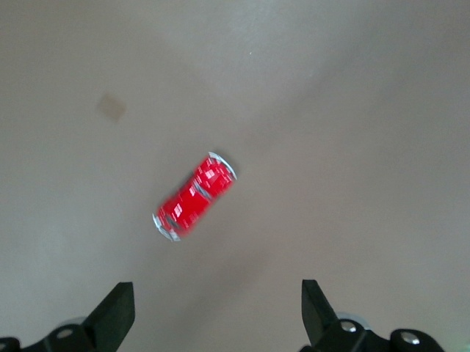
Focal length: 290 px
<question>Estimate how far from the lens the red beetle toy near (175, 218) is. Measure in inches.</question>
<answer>13.7 in.</answer>
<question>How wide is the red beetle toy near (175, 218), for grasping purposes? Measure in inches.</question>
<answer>1.7 in.</answer>
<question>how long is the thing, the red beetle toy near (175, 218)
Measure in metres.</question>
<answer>0.121 m.</answer>
